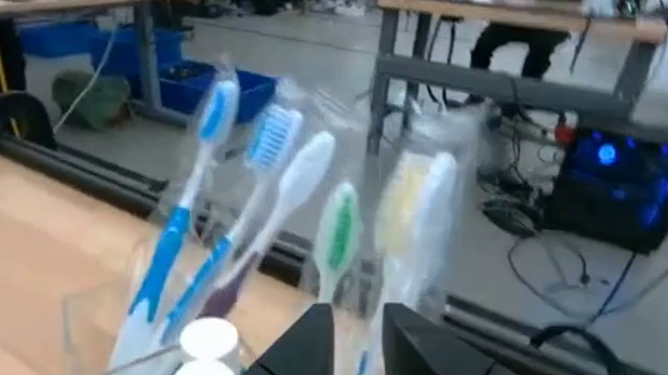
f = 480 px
[request] How far sideways must you move the gripper to be aligned with the handle at 178,224? Roughly is fine. Don't use digits.
[reply] Left eight centimetres.
[request] What is the projected distance from the fingertips to the green toothbrush along the approach direction? Roughly is fine. Don't use digits.
[reply] Five centimetres.
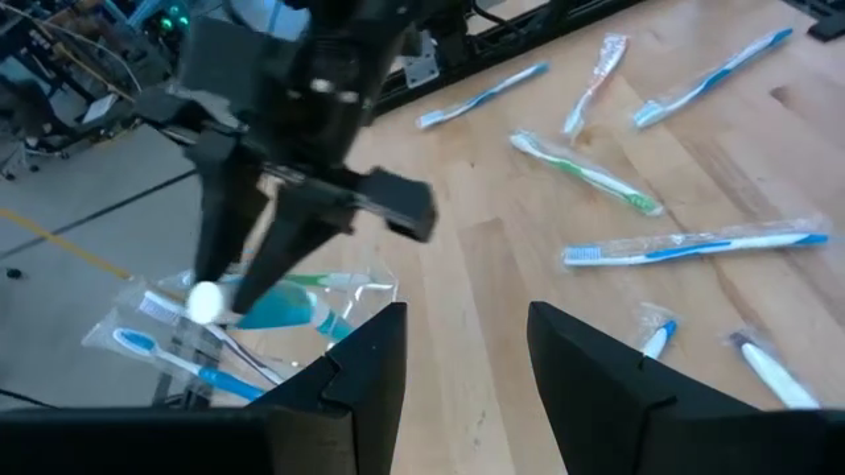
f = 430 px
[request] How far sideways must you move the gripper to be aligned with the white cap? Roughly is fine. Don't use digits.
[reply] Left twelve centimetres.
[request] What is the projected distance from the fingertips to the green-bristled toothbrush at 556,156 along the approach direction? Roughly is fine. Don't use digits.
[reply] Thirty-seven centimetres.
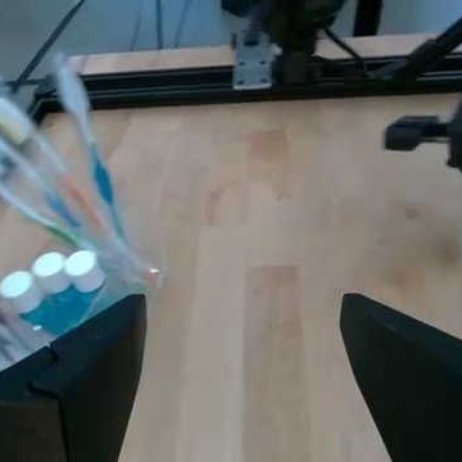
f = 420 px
[request] How far sideways must you move the gripper to be aligned with the toothbrush at 73,95? Roughly is fine. Don't use digits.
[reply] Left ten centimetres.
[request] What is the projected distance from the fingertips to the toothbrush at 73,95 along the approach direction? Roughly is fine. Don't use digits.
[reply] Twenty-one centimetres.
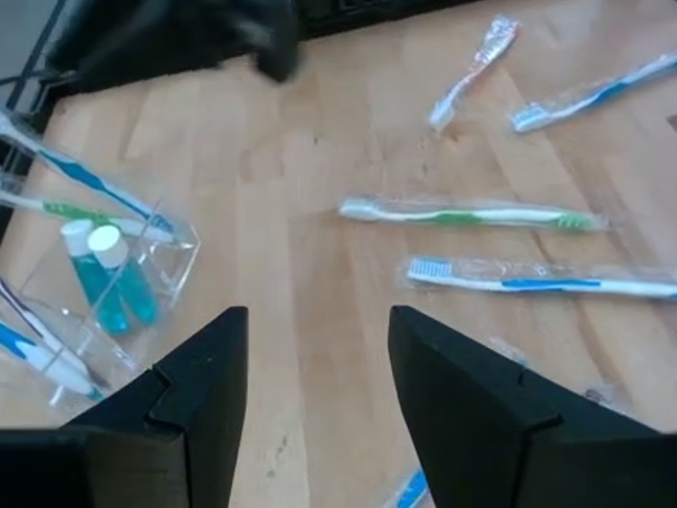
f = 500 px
[request] How far sideways must you move the gripper to be aligned with the green-bristled toothbrush at 360,208? Roughly is fine. Don't use digits.
[reply] Right seven centimetres.
[request] What is the projected distance from the fingertips to the white cap at 106,243 along the approach direction? Roughly is fine. Don't use digits.
[reply] Twenty-two centimetres.
